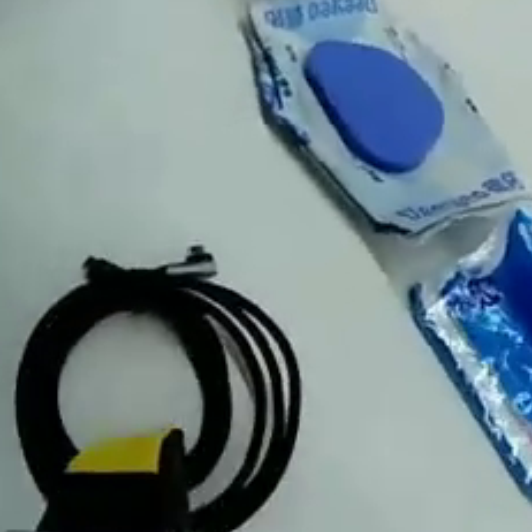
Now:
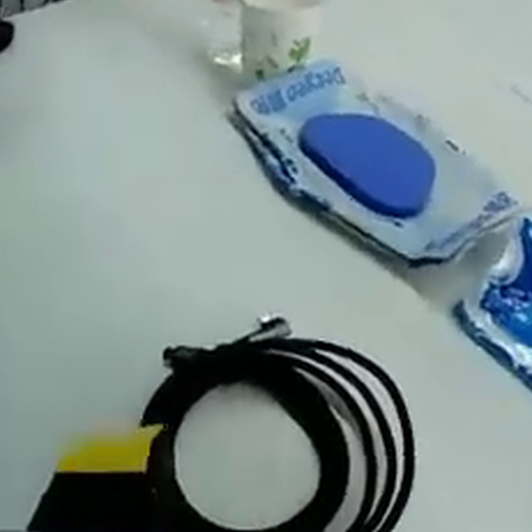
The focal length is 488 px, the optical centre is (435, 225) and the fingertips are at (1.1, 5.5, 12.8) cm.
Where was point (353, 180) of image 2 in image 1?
[345, 119]
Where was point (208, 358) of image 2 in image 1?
[123, 277]
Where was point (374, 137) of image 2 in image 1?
[386, 76]
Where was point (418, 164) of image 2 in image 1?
[425, 117]
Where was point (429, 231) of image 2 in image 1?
[410, 195]
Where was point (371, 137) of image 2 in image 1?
[384, 75]
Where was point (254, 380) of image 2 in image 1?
[164, 316]
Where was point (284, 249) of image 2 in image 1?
[248, 178]
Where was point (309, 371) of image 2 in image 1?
[220, 322]
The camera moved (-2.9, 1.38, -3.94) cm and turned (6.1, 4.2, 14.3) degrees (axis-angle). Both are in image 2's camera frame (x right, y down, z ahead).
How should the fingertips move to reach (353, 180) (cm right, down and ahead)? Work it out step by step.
Match in image 1: (345, 119)
Lens distortion: small
Corrected for the turn = (345, 119) rotated by (-6.1, -4.2, -14.3) degrees = (292, 200)
Disparity in x = 292 - 353 = -61 px
Pixels from centre = 292 - 435 = -143 px
Depth = (focal length * move right - pixels from centre * move ahead) / disparity = (488 * (-2.9) - (-143) * (-3.94)) / (-61) = (-1415.2 - 563.42) / (-61) = -1978.62 / (-61) = 32.4 cm
Right of the camera = (x - centre x) * depth / focal length = (353 - 435) * 32.4 / 488 = -5.4 cm
Down from the camera = (y - centre y) * depth / focal length = (180 - 225) * 32.4 / 488 = -3.0 cm
Offset = (right, down, depth) - fingertips = (-5.4, -3.0, 32.4) - (1.1, 5.5, 12.8) = (-6.5, -8.5, 19.6) cm
Is that point where the fingertips would close? no
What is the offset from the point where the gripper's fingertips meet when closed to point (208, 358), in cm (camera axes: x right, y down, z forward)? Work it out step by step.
Match in image 1: (123, 277)
Lens distortion: too large to triangulate
Depth by eye ≈ 19.6 cm
Right of the camera ≈ -10.2 cm
Down from the camera ≈ 6.0 cm
Offset = (right, down, depth) - fingertips = (-10.2, 6.0, 19.6) - (1.1, 5.5, 12.8) = (-11.3, 0.5, 6.8) cm
Is that point where the fingertips would close? no
